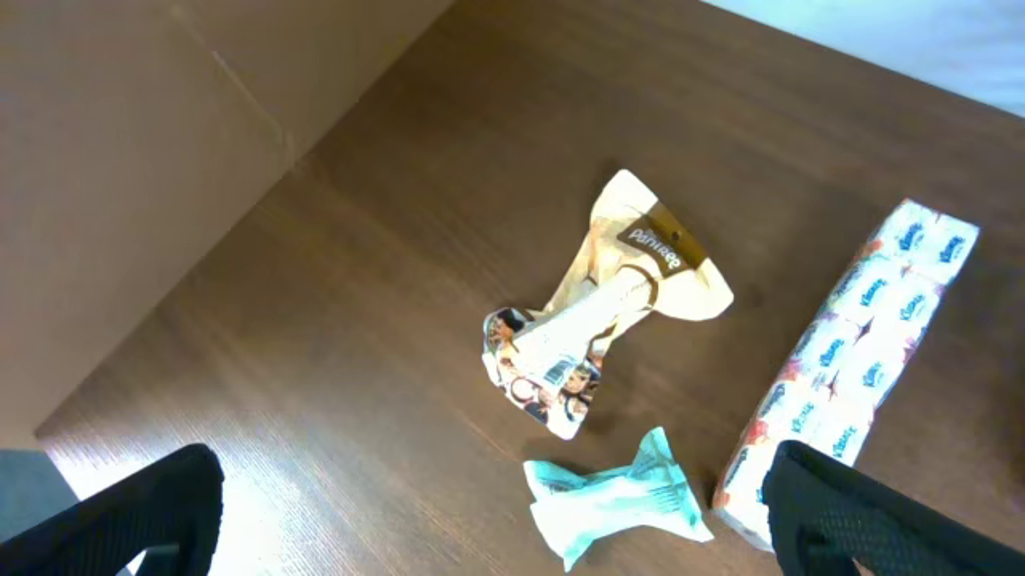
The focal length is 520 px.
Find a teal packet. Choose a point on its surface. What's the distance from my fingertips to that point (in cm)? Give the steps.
Where the fingertips would meet: at (508, 473), depth ~ 9.5 cm
Teal packet: at (638, 495), depth ~ 36.2 cm
Forward = object depth - fingertip depth = 36.2 - 9.5 = 26.7 cm
Right of the fingertips ~ 8.8 cm
Down from the fingertips ~ 11.0 cm
Total distance = sqrt(forward**2 + right**2 + down**2) = sqrt(26.7**2 + 8.8**2 + 11.0**2) = 30.2 cm
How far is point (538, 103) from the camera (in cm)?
57.1
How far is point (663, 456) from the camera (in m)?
0.39
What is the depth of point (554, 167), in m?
0.53
